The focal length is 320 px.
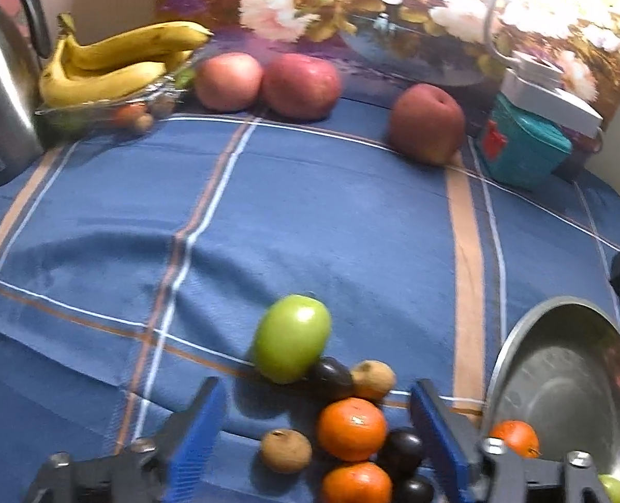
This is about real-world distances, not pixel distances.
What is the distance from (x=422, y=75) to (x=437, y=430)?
0.360 m

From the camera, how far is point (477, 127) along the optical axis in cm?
33.9

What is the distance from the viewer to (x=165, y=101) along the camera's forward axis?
0.931 feet

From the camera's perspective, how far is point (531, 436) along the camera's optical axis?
0.450 feet

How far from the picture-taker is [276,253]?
22.0cm

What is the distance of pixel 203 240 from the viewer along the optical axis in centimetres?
21.8

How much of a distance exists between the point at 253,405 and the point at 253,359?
3.1cm

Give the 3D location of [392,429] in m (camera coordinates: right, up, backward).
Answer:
(0.050, -0.106, -0.165)

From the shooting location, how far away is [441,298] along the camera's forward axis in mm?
212

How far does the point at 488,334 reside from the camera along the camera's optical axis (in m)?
0.202

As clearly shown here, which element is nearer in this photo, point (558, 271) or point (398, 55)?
point (558, 271)

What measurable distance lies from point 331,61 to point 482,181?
213 mm

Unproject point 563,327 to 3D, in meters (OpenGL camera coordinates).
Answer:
(0.216, -0.055, -0.200)

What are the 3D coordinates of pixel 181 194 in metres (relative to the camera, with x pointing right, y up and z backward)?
(-0.106, 0.050, -0.246)

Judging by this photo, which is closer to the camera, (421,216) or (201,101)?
(421,216)

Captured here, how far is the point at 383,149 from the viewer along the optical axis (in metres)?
0.298

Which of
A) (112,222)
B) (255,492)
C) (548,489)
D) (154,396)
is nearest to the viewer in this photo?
(548,489)

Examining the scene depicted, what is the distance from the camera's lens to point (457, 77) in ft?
0.985

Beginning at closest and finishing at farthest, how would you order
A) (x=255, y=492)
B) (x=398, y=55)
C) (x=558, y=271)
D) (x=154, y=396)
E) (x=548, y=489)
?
(x=548, y=489)
(x=255, y=492)
(x=154, y=396)
(x=558, y=271)
(x=398, y=55)

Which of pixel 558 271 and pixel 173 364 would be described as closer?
pixel 173 364

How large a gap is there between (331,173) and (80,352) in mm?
241

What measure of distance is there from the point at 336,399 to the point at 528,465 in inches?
4.53

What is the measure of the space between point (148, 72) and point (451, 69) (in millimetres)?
321
